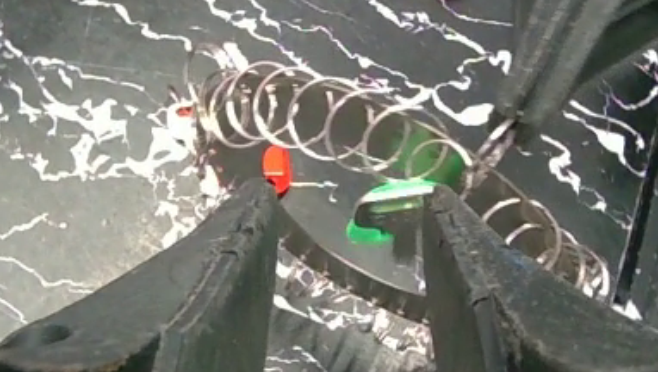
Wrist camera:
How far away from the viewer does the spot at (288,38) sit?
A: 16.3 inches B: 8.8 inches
A
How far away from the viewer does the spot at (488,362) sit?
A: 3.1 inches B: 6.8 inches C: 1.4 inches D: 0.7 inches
A
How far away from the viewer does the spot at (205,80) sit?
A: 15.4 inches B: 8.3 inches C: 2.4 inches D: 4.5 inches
A
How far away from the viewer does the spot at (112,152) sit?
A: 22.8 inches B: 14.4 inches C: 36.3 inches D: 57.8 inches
B
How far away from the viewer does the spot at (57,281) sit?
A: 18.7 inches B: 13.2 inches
B
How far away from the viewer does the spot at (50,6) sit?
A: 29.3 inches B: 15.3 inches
B
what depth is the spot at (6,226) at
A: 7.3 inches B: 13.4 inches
B
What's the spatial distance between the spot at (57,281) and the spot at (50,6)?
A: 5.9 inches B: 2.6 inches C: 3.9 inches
A
